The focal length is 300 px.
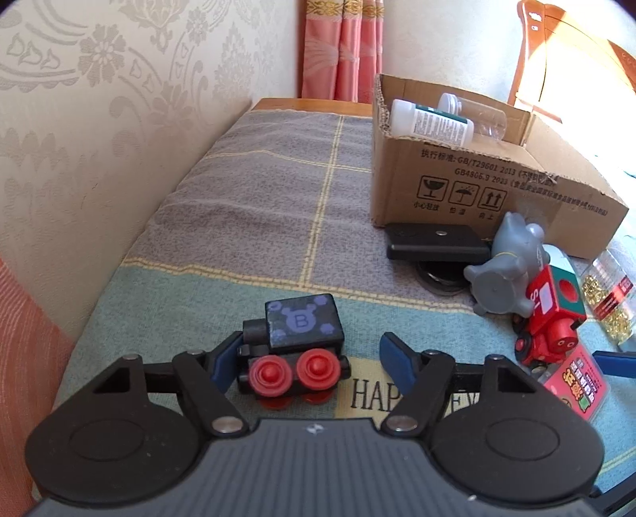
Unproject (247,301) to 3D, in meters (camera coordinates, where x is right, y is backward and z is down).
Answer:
(-0.041, -0.180, 0.021)

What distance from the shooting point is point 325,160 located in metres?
0.286

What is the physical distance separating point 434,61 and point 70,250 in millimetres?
1499

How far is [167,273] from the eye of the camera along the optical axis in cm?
19.0

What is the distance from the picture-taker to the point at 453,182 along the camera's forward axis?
181mm

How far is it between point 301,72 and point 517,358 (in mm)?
939

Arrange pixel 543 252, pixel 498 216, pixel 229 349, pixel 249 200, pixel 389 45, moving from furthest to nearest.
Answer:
pixel 389 45, pixel 249 200, pixel 498 216, pixel 543 252, pixel 229 349

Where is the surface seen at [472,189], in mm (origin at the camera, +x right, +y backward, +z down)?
(111, -181, -55)

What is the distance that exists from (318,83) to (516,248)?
2.654ft

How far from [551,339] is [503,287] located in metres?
0.044

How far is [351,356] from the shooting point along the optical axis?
0.518 feet

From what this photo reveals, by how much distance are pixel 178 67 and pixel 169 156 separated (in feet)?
0.302

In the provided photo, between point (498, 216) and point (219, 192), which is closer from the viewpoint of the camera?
point (498, 216)

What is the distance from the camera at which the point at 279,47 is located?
0.518m

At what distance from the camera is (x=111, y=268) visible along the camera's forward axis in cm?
18.6

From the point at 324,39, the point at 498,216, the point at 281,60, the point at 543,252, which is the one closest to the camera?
the point at 543,252

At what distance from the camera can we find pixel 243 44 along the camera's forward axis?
0.340 metres

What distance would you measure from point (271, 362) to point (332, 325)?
0.032 meters

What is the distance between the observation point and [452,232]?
0.189m

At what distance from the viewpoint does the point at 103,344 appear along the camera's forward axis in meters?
0.148

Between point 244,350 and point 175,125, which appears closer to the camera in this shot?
point 244,350

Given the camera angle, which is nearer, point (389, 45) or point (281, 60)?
point (281, 60)

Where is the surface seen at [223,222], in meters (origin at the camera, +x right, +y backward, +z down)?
(-0.070, -0.218, -0.034)
